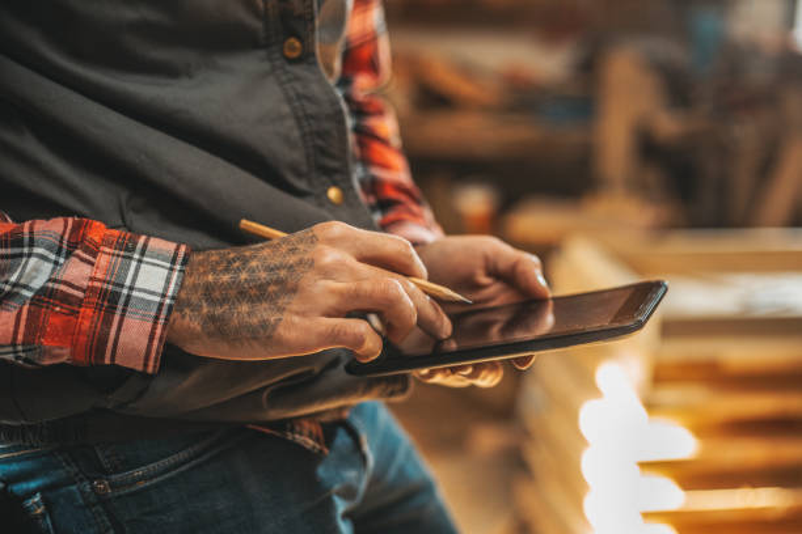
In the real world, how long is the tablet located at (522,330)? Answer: 20.4 centimeters
